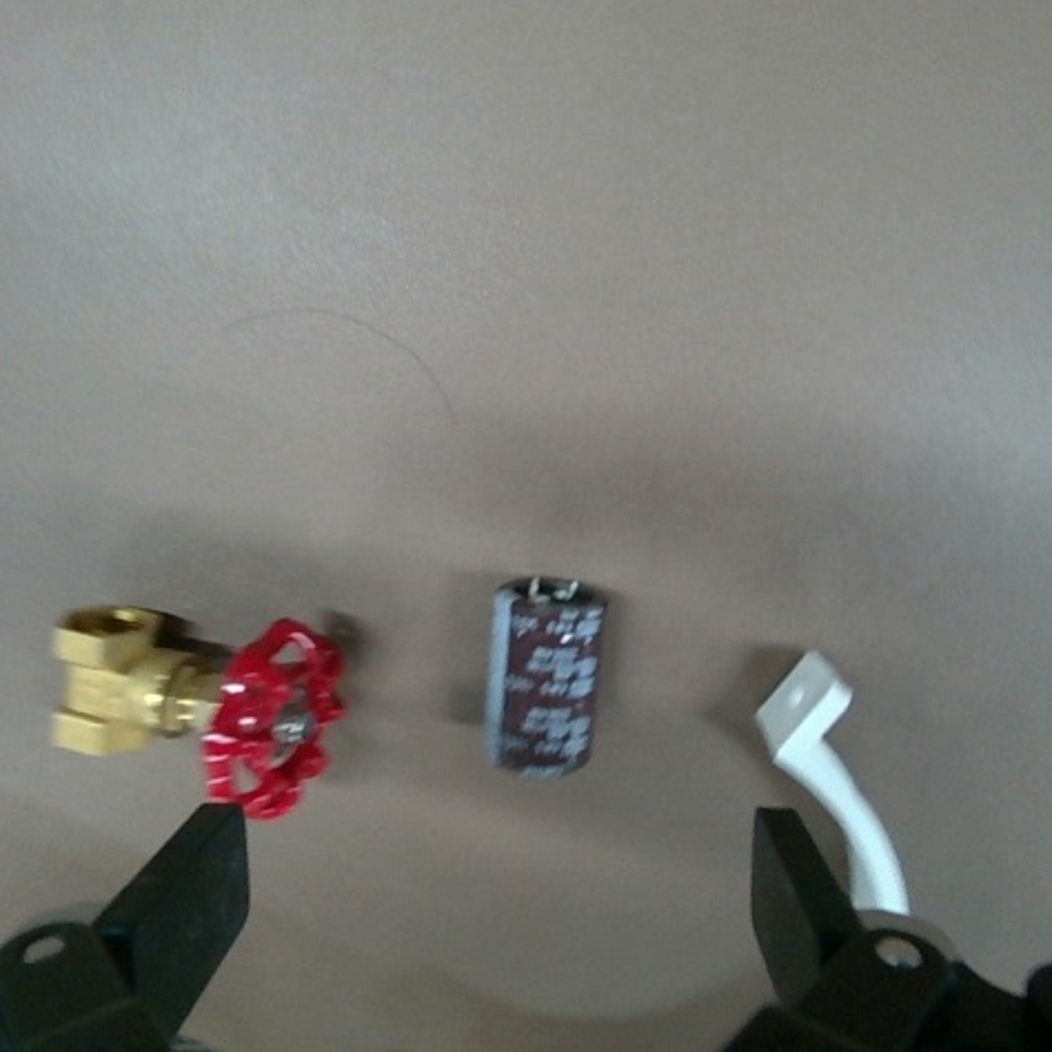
Q1. What's the depth to the capacitor?
(a) 22 centimetres (b) 7 centimetres (c) 12 centimetres
A1. (a) 22 centimetres

Q2. gripper aperture needed for the capacitor?
(a) 6 centimetres (b) 3 centimetres
A2. (b) 3 centimetres

Q3. Can you estimate how long the capacitor is?
(a) 9 centimetres (b) 5 centimetres (c) 17 centimetres (d) 30 centimetres
A3. (b) 5 centimetres

